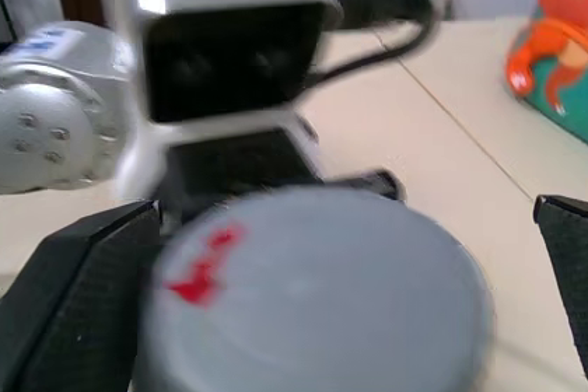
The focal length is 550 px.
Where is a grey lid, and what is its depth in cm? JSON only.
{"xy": [336, 339], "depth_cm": 7.0}
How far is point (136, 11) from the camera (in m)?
0.107
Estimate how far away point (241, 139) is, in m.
0.151
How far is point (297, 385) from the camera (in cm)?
6.6
